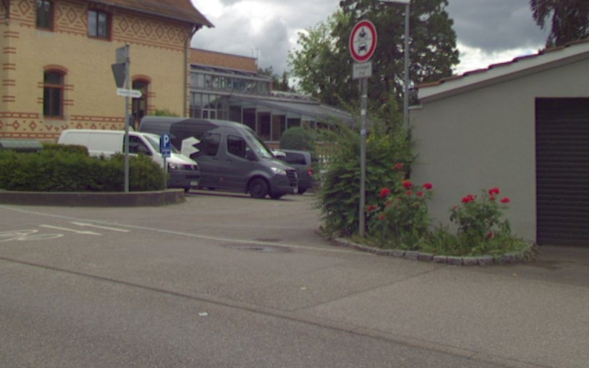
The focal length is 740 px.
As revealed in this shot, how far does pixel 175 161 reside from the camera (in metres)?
22.5

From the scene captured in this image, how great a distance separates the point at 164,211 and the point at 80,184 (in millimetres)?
2860

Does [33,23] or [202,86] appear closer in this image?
[33,23]

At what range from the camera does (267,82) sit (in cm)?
6508

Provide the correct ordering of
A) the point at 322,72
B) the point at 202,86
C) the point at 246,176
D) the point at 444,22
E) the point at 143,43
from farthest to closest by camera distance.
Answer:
the point at 322,72 > the point at 444,22 > the point at 202,86 > the point at 143,43 > the point at 246,176

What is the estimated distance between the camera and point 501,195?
9512 mm

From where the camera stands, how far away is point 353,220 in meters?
11.7

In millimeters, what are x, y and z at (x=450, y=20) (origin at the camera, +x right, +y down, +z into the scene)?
(14412, -14842, 68722)

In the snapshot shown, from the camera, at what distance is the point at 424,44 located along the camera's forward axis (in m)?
64.1

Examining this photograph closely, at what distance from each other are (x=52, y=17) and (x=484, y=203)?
25053 mm

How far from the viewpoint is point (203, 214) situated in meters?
12.7

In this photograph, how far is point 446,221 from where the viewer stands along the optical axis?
9609mm

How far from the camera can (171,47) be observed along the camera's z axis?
35986 mm

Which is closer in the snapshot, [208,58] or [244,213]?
[244,213]

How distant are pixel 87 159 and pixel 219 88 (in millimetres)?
42452

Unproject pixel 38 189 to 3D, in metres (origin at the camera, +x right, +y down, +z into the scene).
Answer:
(-5.03, 0.11, 14.30)

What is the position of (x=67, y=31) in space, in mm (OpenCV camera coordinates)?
(-9707, -6299, 30564)

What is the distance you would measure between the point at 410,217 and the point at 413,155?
1340 millimetres

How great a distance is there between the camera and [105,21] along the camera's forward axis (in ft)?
107

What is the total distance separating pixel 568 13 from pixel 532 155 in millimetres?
46317

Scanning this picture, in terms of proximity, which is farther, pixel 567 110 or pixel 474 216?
pixel 567 110

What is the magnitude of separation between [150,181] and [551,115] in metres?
8.71

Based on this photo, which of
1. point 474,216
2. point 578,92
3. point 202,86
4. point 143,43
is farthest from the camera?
point 202,86
